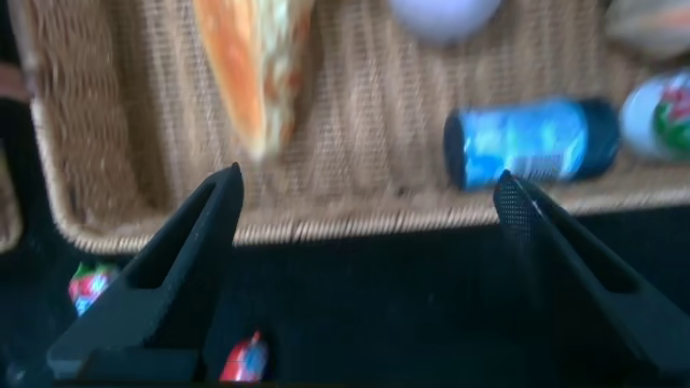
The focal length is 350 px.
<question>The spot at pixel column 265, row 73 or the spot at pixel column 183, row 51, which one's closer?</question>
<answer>spot at pixel column 265, row 73</answer>
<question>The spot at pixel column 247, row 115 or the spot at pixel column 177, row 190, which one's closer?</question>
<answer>spot at pixel column 247, row 115</answer>
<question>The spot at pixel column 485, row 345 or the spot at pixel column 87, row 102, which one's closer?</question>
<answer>spot at pixel column 87, row 102</answer>
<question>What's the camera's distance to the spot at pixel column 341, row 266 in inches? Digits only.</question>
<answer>10.2</answer>
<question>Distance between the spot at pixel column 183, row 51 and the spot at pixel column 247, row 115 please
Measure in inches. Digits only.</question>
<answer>3.3</answer>
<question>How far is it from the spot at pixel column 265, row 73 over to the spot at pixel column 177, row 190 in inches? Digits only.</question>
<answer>4.8</answer>
